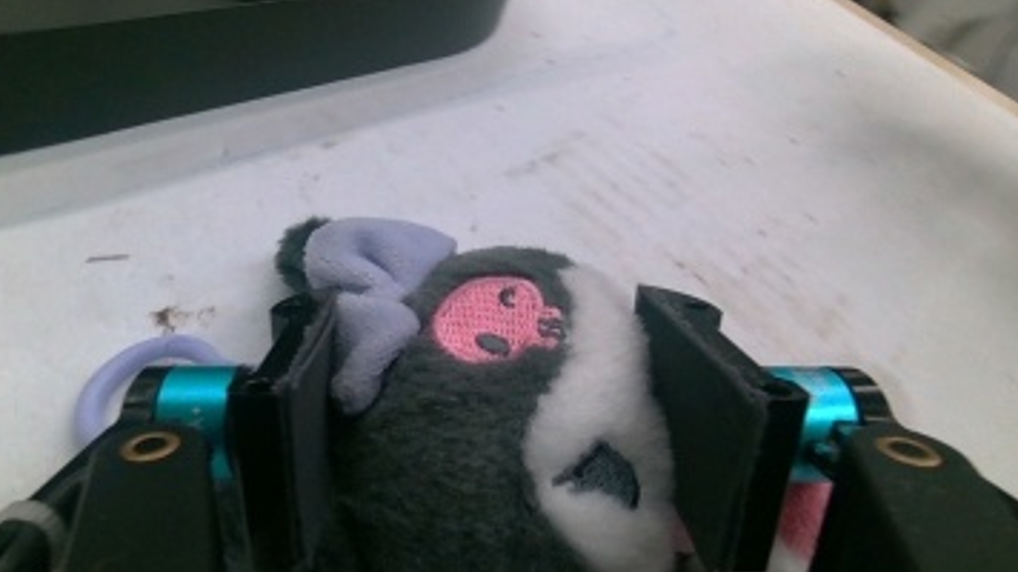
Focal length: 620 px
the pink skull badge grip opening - 2.0 centimeters
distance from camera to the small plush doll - 8.1 centimeters
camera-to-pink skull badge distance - 9.5 centimeters
